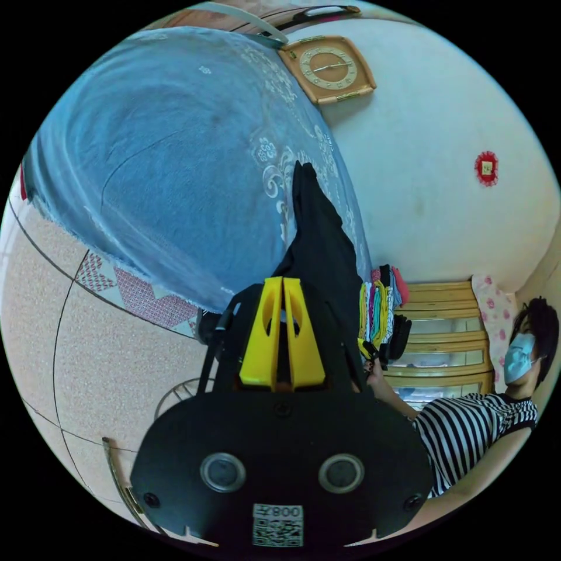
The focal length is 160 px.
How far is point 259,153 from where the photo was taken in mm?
271

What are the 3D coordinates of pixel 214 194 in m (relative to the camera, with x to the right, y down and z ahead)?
(-0.095, -0.122, 0.192)

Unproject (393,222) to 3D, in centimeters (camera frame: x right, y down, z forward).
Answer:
(125.2, -69.8, 154.9)

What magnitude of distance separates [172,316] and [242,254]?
0.800m

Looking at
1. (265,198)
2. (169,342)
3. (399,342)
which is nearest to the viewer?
(265,198)

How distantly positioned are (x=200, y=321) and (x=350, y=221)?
1147 mm

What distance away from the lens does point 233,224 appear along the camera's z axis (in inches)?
8.81

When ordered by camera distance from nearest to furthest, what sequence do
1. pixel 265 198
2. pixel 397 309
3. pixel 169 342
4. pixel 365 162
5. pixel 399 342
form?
pixel 265 198 → pixel 169 342 → pixel 365 162 → pixel 399 342 → pixel 397 309

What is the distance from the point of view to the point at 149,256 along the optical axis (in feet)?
0.774

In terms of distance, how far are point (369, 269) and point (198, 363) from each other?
6.607 feet

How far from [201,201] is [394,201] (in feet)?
6.010

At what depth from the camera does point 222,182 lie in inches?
7.93

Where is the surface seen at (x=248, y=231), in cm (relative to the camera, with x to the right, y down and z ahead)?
(-5.7, -8.4, 24.8)

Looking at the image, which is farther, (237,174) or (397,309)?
(397,309)

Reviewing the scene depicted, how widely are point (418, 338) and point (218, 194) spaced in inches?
117.25

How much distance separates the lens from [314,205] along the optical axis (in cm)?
42.5

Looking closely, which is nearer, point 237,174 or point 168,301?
point 237,174

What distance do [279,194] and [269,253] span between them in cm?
14.5

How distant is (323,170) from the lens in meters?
0.655

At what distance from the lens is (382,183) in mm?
1198

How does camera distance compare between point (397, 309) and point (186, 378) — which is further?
point (397, 309)

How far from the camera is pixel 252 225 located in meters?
0.256

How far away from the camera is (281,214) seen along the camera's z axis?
0.325m
